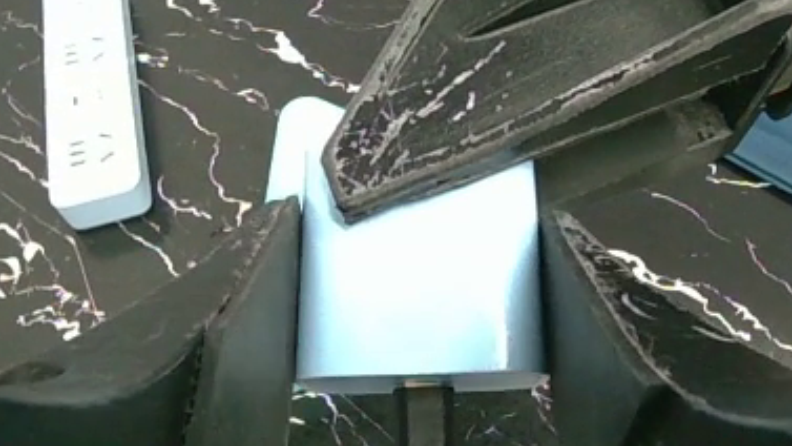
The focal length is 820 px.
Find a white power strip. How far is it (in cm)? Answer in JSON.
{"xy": [93, 112], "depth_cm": 42.3}
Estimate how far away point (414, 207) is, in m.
0.138
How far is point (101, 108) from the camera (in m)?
0.424
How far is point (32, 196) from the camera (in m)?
0.426
